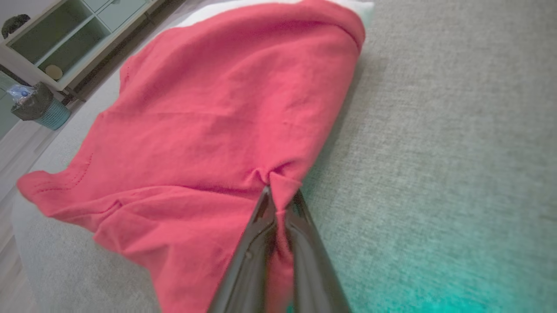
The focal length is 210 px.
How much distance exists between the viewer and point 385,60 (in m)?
0.117

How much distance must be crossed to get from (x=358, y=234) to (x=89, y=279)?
7.03 inches

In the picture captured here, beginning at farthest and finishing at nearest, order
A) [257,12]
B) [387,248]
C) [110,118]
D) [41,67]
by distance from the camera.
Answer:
[41,67]
[110,118]
[257,12]
[387,248]

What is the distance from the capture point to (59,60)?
4.622 feet

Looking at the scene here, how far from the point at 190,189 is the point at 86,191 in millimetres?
72

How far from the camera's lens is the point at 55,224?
0.632 ft

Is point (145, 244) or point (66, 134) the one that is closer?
point (145, 244)

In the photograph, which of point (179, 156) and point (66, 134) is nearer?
point (179, 156)

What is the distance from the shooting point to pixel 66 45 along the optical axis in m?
1.415

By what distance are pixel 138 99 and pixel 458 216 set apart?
15.9 centimetres

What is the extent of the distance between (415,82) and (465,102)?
2.4cm

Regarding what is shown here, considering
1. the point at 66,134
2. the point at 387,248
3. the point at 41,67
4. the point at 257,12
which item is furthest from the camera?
the point at 41,67

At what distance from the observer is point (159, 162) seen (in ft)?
0.343

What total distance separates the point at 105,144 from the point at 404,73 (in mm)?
170

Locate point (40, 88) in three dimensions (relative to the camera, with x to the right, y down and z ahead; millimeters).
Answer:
(-1534, -554, 1293)

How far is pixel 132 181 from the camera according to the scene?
0.353 ft

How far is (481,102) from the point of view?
8.6cm

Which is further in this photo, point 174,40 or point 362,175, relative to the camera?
point 174,40

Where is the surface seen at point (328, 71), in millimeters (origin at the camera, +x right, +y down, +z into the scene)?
(22, -45, 94)

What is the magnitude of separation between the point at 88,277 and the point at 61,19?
2.114 meters

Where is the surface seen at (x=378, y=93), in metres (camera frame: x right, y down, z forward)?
(0.050, -0.041, 0.108)

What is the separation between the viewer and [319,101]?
9.0 cm

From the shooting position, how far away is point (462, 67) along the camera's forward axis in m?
0.097
